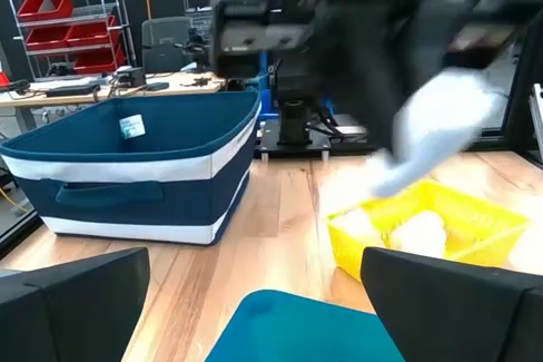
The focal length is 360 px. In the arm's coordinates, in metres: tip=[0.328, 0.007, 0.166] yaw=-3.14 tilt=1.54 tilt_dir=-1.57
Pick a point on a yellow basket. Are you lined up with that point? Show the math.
Yellow basket: at (484, 227)
Where the gripper would land if lowered straight down: below the picture
Offset right in the picture: about 0.226 m
Offset up in the picture: about 0.218 m
Picture right, in the arm's axes = (cos(yaw), sin(yaw)) = (cos(-3.14), sin(-3.14)) = (-1.000, -0.002)
Picture up, in the arm's axes = (-sin(yaw), cos(yaw)) = (0.002, -1.000)
Move = offset right * picture right + offset up * picture up = 0.226 * (-1.000, -0.002) + 0.218 * (0.002, -1.000) = (-0.226, -0.218) m
New position = tip + move = (0.328, 0.007) + (-0.226, -0.218) = (0.102, -0.211) m
Distance to move = sqrt((-0.226)^2 + (-0.218)^2) = 0.314 m
Lined up (within 0.02 m)? 0.314 >= 0.02, so no
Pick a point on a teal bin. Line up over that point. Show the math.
Teal bin: at (294, 338)
Where the gripper would land if lowered straight down: below the picture
Offset right in the picture: about 0.023 m
Offset up in the picture: about 0.106 m
Picture right, in the arm's axes = (cos(yaw), sin(yaw)) = (cos(-3.14), sin(-3.14)) = (-1.000, -0.002)
Picture up, in the arm's axes = (-sin(yaw), cos(yaw)) = (0.002, -1.000)
Move = offset right * picture right + offset up * picture up = 0.023 * (-1.000, -0.002) + 0.106 * (0.002, -1.000) = (-0.023, -0.106) m
New position = tip + move = (0.328, 0.007) + (-0.023, -0.106) = (0.305, -0.099) m
Distance to move = sqrt((-0.023)^2 + (-0.106)^2) = 0.108 m
Already lined up (within 0.02 m)? 0.108 >= 0.02, so no
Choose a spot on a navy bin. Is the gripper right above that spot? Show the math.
Navy bin: at (152, 185)
Where the gripper would land if lowered straight down: below the picture
Offset right in the picture: about -0.096 m
Offset up in the picture: about 0.265 m
Picture right, in the arm's axes = (cos(yaw), sin(yaw)) = (cos(-3.14), sin(-3.14)) = (-1.000, -0.002)
Picture up, in the arm's axes = (-sin(yaw), cos(yaw)) = (0.002, -1.000)
Move = offset right * picture right + offset up * picture up = -0.096 * (-1.000, -0.002) + 0.265 * (0.002, -1.000) = (0.097, -0.265) m
New position = tip + move = (0.328, 0.007) + (0.097, -0.265) = (0.425, -0.258) m
Distance to move = sqrt(0.097^2 + (-0.265)^2) = 0.282 m
Lined up (within 0.02 m)? 0.282 >= 0.02, so no
